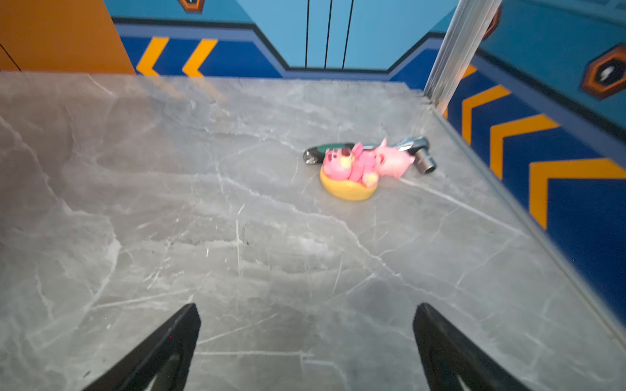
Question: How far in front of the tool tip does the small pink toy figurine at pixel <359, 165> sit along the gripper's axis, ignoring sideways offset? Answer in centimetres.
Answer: 14 centimetres from the fingertips.

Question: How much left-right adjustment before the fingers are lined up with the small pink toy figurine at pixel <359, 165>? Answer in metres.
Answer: It's 0.05 metres right.

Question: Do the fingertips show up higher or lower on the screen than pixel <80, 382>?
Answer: The fingertips are higher in the camera image.

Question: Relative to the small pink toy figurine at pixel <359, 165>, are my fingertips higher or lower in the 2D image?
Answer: In the 2D image, the fingertips appear lower than the small pink toy figurine at pixel <359, 165>.

